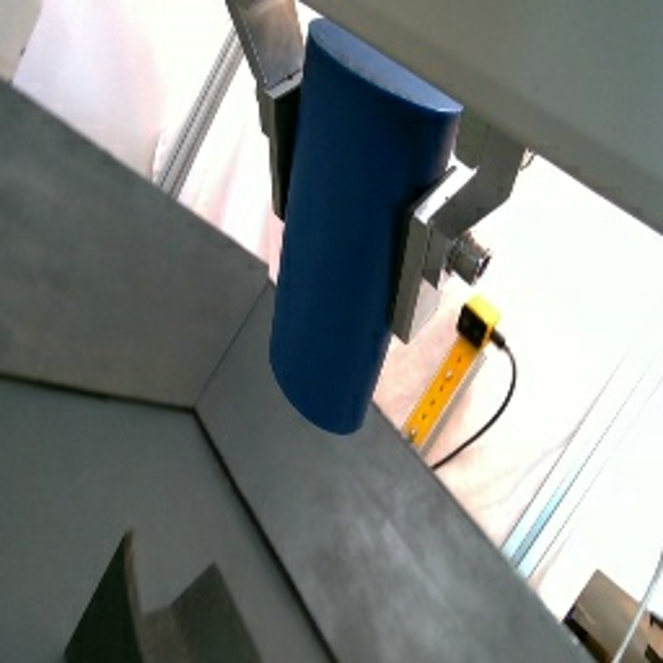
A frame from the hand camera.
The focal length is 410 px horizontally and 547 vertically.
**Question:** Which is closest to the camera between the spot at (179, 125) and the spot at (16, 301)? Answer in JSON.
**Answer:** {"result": "spot at (16, 301)"}

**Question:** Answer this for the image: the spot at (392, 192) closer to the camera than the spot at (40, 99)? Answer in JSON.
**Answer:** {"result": true}

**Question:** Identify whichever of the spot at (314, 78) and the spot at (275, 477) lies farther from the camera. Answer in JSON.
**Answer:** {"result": "spot at (275, 477)"}

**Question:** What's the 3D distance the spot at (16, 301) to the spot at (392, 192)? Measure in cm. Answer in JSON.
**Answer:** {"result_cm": 40.0}

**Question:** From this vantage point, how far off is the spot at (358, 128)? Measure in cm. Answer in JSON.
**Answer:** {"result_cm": 10.3}

